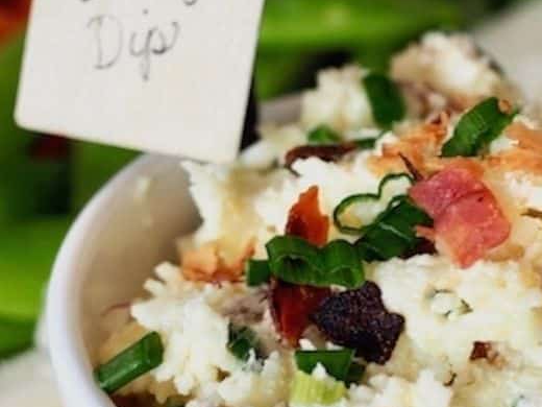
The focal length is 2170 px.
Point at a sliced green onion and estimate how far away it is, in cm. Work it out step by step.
Location: (315, 263)
Opposite edges: (267, 253), (363, 270)
Size in the image = sqrt((363 - 267)^2 + (270 - 253)^2) = 97 px
True size ≈ 1.5 cm
Depth = focal length * true size / size in the image = 2170 * 1.5 / 97 = 33.6 cm
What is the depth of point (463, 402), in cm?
32.1
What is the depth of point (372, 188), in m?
0.343
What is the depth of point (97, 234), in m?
0.362
